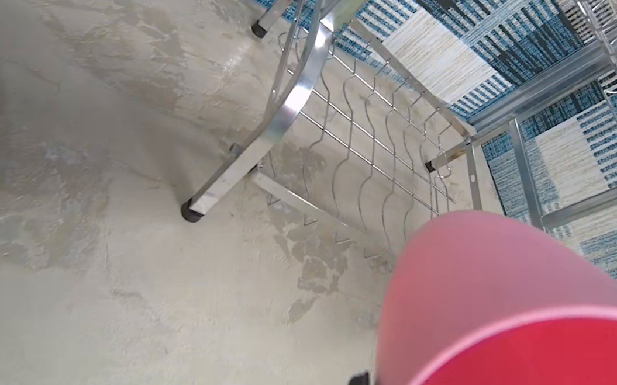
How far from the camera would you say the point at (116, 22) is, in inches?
13.6 inches

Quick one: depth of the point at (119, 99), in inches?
12.6 inches

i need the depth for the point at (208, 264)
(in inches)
12.3 inches

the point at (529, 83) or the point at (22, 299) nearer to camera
the point at (22, 299)

